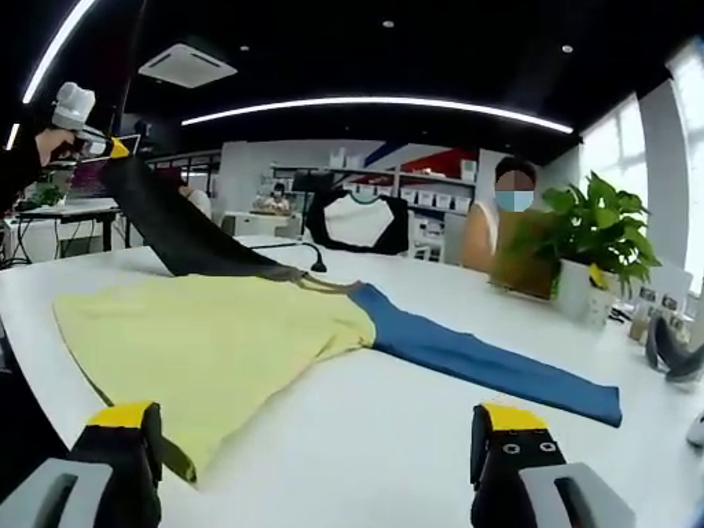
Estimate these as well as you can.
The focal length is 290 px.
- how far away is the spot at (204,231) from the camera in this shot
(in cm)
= 47
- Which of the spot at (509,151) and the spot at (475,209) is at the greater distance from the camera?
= spot at (509,151)
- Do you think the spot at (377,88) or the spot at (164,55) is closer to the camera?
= spot at (164,55)
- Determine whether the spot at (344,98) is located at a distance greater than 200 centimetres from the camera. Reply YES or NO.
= YES.
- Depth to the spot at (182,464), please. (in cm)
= 11
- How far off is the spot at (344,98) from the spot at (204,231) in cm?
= 388
